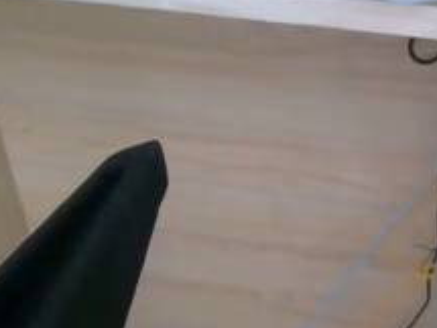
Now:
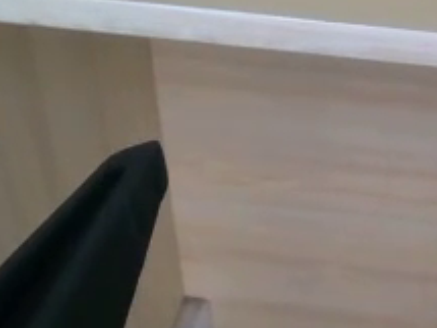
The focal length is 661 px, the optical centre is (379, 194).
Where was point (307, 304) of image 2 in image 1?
[153, 270]
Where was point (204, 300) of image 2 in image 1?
hidden
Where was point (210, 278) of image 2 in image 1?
hidden
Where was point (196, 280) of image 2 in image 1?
hidden
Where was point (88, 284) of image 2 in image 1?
on the gripper
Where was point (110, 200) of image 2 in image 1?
on the gripper
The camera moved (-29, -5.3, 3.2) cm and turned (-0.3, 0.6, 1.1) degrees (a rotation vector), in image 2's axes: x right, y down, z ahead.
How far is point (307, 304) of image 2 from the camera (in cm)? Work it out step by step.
Match in image 1: (153, 270)
Lens distortion: small
Corrected for the turn = (153, 270) rotated by (0.3, -0.6, -1.1) degrees = (147, 271)
Parallax in x = 147 − 307 = -160 px
Pixels from centre = 147 − 379 = -232 px
Depth = (focal length × move right − pixels from centre × move ahead) ÷ parallax = (661 × (-29) − (-232) × 3.2) ÷ (-160) = (-19169 − (-742.4)) ÷ (-160) = -18426.6 ÷ (-160) = 115.2 cm
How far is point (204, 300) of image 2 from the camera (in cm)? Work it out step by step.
Match in image 1: hidden, so can't triangulate
Estimated depth ≈ 116.0 cm
